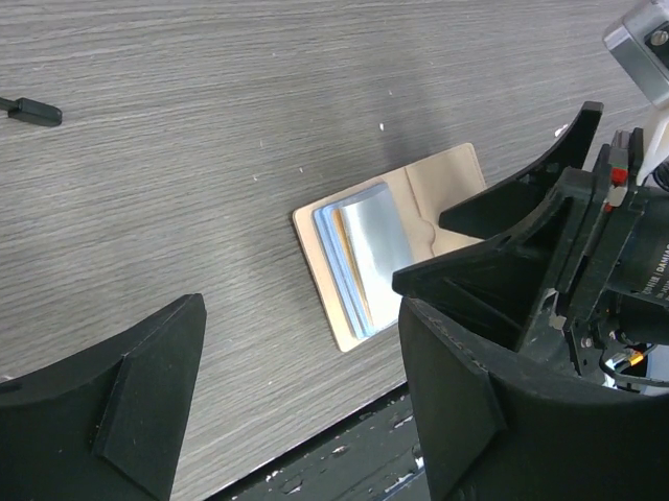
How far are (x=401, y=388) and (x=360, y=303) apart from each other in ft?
0.276

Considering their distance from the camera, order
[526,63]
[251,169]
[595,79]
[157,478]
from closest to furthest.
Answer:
[157,478]
[251,169]
[526,63]
[595,79]

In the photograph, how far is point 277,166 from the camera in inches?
11.58

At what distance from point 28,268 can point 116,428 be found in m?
0.177

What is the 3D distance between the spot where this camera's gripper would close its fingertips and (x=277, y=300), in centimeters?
14.4

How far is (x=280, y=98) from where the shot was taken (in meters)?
0.298

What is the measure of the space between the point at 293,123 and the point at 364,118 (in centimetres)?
6.1

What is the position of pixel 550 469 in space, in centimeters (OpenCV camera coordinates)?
(2.9, 2.9, 6.2)

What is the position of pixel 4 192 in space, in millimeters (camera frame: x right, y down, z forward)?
(-163, -29, 212)

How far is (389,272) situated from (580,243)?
14.8cm

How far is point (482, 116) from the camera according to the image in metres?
0.407

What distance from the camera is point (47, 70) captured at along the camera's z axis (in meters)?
0.224

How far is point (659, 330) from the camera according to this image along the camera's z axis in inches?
17.87

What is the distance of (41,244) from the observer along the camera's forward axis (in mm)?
219

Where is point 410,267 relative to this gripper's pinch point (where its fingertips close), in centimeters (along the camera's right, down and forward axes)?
(5.5, -0.9, 11.4)

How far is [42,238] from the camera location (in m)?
0.220

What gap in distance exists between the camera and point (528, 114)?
1.453 feet

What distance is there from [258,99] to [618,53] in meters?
0.193

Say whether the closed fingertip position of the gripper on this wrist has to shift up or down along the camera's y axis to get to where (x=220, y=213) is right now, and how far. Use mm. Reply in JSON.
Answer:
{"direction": "up", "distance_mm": 41}

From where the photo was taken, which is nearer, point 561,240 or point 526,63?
point 561,240

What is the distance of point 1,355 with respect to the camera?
20.8 centimetres

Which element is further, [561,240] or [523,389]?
[561,240]

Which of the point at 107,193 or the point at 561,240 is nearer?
the point at 561,240

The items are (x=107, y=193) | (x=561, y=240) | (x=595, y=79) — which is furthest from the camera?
(x=595, y=79)

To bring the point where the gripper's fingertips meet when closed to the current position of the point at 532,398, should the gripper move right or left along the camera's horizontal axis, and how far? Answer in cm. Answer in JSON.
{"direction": "right", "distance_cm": 4.1}

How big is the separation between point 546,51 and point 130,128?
41.5 centimetres

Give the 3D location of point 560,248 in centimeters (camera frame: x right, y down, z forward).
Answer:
(9.6, -0.1, 19.8)
